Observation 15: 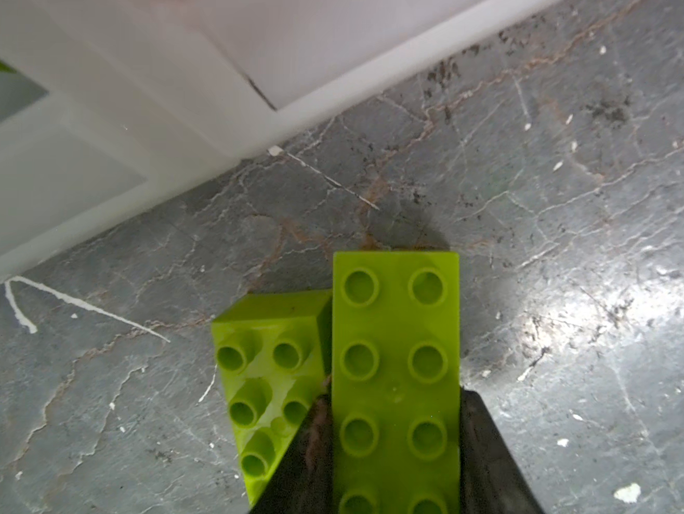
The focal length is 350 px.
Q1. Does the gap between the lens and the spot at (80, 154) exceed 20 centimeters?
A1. Nope.

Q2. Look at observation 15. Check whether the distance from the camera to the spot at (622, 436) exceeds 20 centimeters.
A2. Nope.

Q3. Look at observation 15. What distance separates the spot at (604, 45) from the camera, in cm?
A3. 7.5 centimeters.

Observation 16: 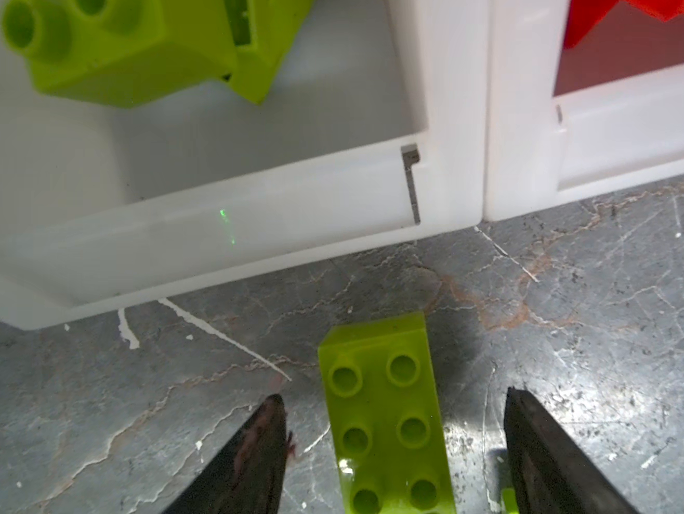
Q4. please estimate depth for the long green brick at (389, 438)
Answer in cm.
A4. 10.0 centimeters.

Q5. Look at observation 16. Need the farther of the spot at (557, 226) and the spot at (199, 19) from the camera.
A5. The spot at (557, 226).

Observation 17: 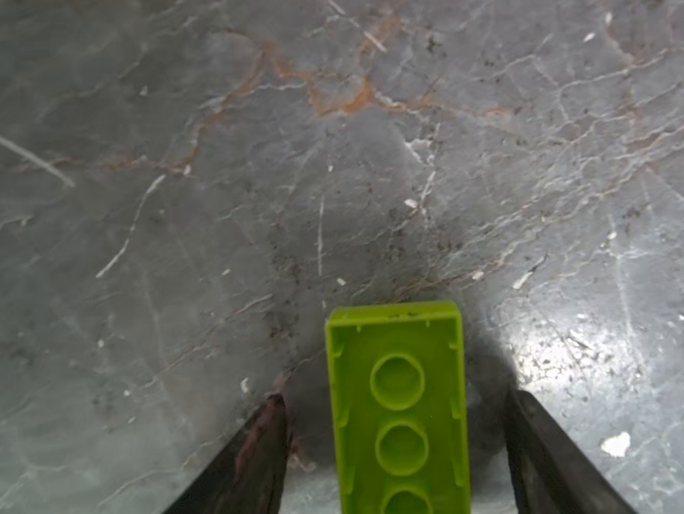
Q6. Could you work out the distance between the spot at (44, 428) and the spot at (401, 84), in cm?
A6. 13.4 centimeters.

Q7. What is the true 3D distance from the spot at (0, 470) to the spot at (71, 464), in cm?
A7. 2.1 centimeters.

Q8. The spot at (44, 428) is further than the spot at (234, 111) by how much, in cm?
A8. 2.5 centimeters.

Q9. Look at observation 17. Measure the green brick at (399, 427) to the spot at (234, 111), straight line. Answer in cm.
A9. 8.6 centimeters.

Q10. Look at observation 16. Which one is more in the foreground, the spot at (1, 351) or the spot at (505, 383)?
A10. The spot at (505, 383).

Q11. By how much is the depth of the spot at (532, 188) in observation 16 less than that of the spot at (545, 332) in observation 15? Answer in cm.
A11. 3.0 centimeters.

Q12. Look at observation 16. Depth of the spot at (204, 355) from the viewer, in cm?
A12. 13.4 centimeters.

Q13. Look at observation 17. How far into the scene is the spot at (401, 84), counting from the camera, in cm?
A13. 8.5 centimeters.

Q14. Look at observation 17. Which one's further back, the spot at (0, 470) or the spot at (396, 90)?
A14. The spot at (0, 470).

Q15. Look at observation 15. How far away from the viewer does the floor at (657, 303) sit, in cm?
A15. 8.9 centimeters.

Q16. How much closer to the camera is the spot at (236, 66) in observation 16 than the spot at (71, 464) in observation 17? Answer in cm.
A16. 4.1 centimeters.

